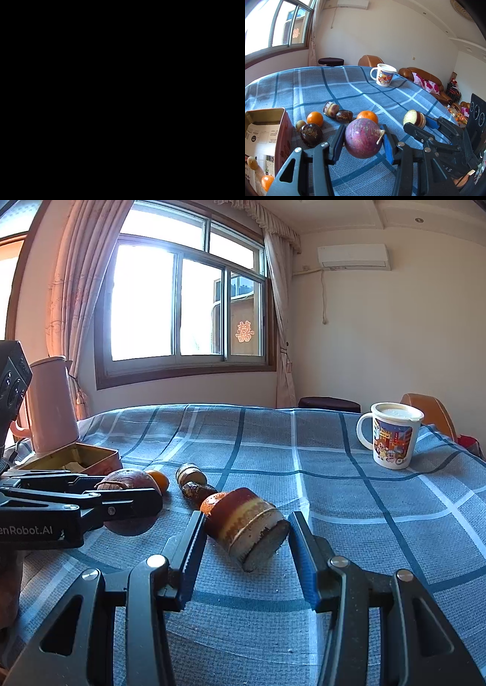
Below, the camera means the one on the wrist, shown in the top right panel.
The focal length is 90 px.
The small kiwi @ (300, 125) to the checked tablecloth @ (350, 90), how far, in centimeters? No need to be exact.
About 23 cm
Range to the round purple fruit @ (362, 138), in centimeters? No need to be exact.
About 9 cm
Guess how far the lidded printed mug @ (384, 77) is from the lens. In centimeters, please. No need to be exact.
About 42 cm
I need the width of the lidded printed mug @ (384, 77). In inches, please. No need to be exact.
About 4 in
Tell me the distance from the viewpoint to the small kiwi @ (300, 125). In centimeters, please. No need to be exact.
About 14 cm
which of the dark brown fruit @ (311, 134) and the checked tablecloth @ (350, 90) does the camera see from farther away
The checked tablecloth
